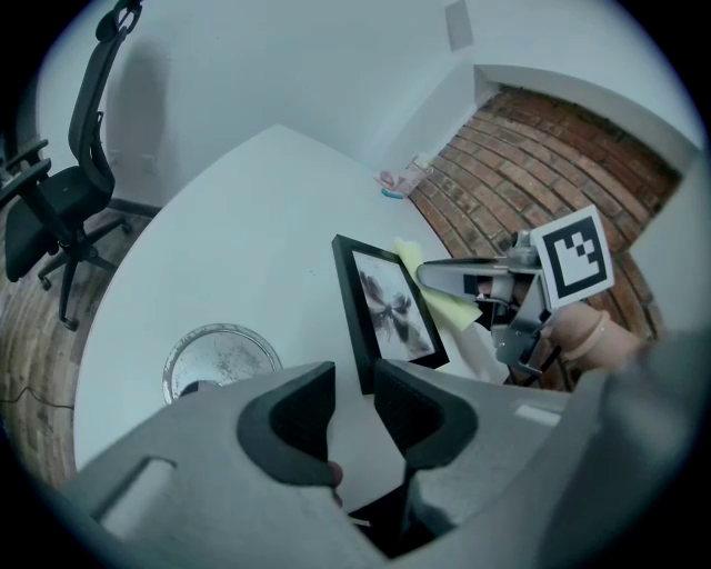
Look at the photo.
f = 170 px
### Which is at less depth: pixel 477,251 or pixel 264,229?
In this photo, of pixel 477,251 and pixel 264,229, the one closer to the camera is pixel 264,229.

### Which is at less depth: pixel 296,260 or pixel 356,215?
In this photo, of pixel 296,260 and pixel 356,215, the one closer to the camera is pixel 296,260.

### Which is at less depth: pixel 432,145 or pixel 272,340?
In this photo, of pixel 432,145 and pixel 272,340, the one closer to the camera is pixel 272,340.

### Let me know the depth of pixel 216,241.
Pixel 216,241 has a depth from the camera of 10.6 centimetres.

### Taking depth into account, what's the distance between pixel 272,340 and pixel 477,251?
The direct distance between pixel 272,340 and pixel 477,251 works out to 54.3 centimetres.

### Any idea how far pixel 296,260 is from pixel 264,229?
Measured point to point, pixel 296,260 and pixel 264,229 are 4.4 centimetres apart.

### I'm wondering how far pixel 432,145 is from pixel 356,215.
The distance from pixel 356,215 to pixel 432,145 is 65.7 centimetres.

